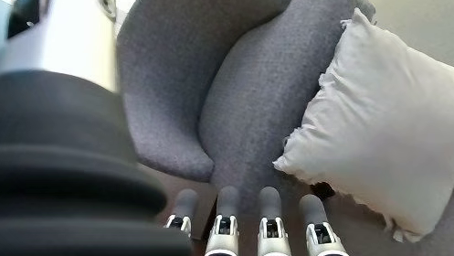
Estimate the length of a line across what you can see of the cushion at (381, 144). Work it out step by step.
Actual size ≈ 31.9 cm
Endpoints: (354, 197), (427, 57)
Apparent size = sqrt((427 - 354)^2 + (197 - 57)^2) = 158 px
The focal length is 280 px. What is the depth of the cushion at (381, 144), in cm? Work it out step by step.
Depth = focal length * actual size / apparent size = 280 * 31.9 / 158 = 56.5 cm
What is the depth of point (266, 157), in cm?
65.1
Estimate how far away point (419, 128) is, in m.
0.56
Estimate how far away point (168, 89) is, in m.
1.11
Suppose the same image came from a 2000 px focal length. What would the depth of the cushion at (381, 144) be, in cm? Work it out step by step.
Depth = focal length * actual size / apparent size = 2000 * 31.9 / 158 = 403.8 cm
